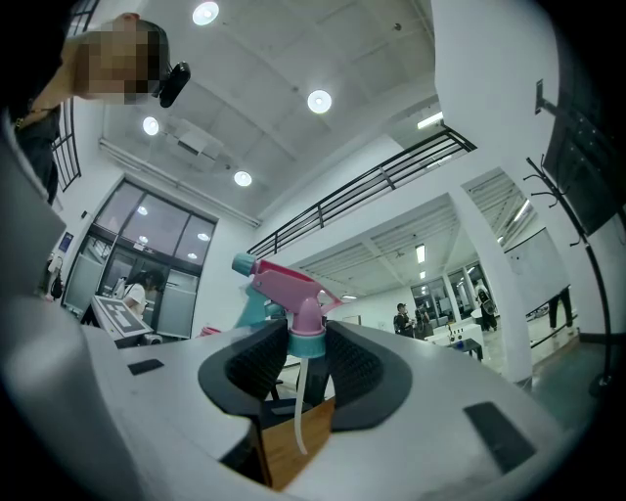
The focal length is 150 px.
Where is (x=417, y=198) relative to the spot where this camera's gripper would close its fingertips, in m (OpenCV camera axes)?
(1.529, -0.745, 1.634)

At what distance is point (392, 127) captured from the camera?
286.9 centimetres

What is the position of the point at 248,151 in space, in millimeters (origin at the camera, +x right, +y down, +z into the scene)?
(-1598, -2574, 3376)

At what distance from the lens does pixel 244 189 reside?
426.3 centimetres

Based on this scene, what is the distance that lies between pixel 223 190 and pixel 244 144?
161.7 centimetres

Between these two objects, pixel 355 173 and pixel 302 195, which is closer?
pixel 355 173

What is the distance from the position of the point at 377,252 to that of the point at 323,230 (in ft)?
4.052

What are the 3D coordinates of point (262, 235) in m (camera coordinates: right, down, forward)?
(-1.397, -0.365, 4.342)

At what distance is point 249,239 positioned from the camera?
15.288ft

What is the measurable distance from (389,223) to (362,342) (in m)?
2.330

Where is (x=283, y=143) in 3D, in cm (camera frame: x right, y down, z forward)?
(-66.2, -269.9, 333.3)

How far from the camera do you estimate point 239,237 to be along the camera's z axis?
438.6 centimetres

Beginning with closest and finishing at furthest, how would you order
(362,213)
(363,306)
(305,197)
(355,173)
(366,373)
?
(366,373) → (362,213) → (355,173) → (305,197) → (363,306)

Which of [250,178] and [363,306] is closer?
[250,178]

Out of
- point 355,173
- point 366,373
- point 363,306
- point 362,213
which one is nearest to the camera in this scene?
point 366,373

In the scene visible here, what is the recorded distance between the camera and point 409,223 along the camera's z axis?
2246 mm

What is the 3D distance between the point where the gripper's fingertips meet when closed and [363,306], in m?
6.084

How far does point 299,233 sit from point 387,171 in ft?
7.254

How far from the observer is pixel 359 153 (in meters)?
3.230

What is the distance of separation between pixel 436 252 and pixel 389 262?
1374mm

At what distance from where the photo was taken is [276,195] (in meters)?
4.490

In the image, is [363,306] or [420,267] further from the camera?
[363,306]

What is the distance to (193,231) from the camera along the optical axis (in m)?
3.577

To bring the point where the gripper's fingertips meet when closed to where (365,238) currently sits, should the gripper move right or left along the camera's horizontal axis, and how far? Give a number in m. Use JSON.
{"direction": "right", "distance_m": 0.935}

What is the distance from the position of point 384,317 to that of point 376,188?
4.562m

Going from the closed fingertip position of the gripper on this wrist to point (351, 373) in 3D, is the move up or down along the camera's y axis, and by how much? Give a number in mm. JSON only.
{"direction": "down", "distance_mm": 21}

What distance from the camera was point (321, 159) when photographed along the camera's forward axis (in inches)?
140.36
